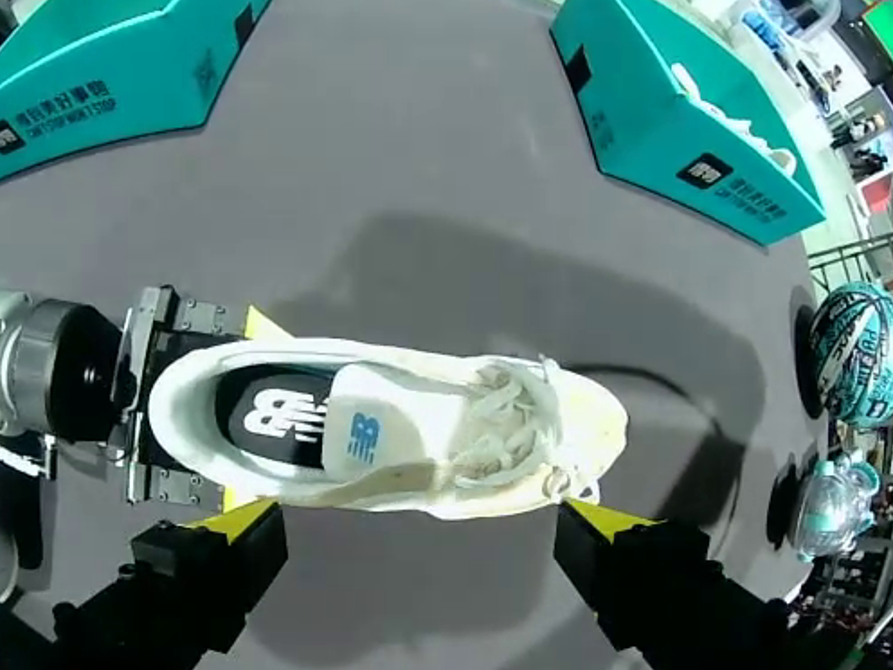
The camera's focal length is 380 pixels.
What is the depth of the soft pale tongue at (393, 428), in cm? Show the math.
Real size ≈ 7.0 cm
Edges: (327, 417), (454, 440)
Apparent size = √((454 − 327)² + (440 − 417)²) = 129 px
Distance from the camera = focal length × real size ÷ apparent size = 380 × 7.0 ÷ 129 = 20.6 cm
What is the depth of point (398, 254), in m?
0.279
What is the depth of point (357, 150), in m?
0.285
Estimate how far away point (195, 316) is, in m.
0.205
